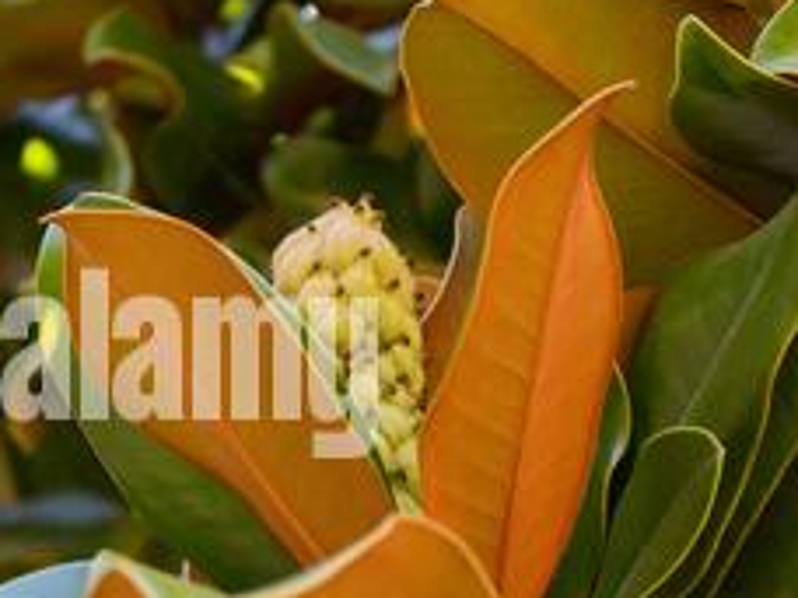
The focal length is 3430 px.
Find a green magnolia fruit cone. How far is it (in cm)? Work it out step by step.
Pixel: (369, 299)
Edges: (323, 215), (418, 487)
Span in the image = sqrt((418 - 323)^2 + (487 - 215)^2) = 288 px
True span: about 8.2 cm
Distance from the camera = focal length * true span / span in the image = 3430 * 8.2 / 288 = 97.7 cm
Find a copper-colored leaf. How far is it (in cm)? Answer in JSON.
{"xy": [530, 368], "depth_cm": 92.8}
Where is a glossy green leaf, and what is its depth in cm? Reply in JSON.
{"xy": [740, 326], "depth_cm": 98.0}
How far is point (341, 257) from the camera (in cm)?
97.6
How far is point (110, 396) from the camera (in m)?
0.952
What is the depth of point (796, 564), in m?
1.017
